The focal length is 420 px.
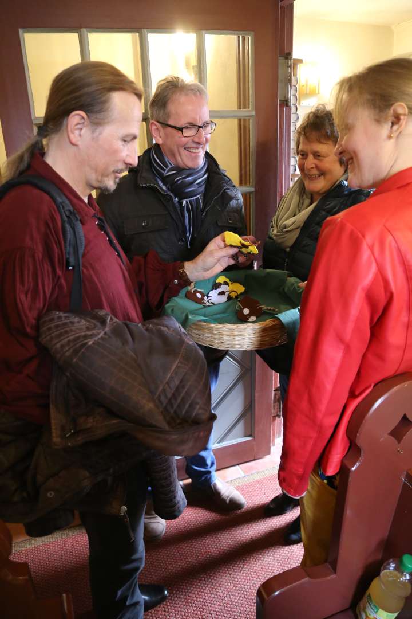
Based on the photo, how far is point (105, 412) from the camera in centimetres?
77

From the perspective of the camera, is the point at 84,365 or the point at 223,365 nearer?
the point at 84,365

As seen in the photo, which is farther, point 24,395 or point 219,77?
point 219,77

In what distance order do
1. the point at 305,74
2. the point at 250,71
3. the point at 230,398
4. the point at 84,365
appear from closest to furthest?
the point at 84,365
the point at 250,71
the point at 230,398
the point at 305,74

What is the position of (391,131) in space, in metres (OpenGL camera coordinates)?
(0.37, 0.35, -0.83)

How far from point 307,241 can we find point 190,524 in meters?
1.26

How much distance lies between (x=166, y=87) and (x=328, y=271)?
1.00 metres

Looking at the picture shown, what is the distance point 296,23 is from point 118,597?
5.32 meters

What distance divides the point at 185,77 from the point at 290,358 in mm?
1126

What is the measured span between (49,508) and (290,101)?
1685 millimetres

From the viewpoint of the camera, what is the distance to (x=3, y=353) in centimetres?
81

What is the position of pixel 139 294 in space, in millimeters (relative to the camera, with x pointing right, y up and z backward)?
(-204, 46, -1282)

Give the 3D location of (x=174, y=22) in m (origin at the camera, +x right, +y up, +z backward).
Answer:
(-0.12, 1.05, -1.53)

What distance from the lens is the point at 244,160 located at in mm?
1817

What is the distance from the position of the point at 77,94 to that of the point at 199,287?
69 cm

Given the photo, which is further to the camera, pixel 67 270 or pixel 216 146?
pixel 216 146

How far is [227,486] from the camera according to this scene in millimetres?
1889

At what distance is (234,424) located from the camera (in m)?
2.07

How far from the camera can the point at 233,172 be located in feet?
6.07

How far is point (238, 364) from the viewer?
78.4 inches

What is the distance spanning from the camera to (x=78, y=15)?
1439 mm

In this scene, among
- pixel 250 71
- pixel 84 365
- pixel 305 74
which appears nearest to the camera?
pixel 84 365

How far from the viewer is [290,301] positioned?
4.46 feet
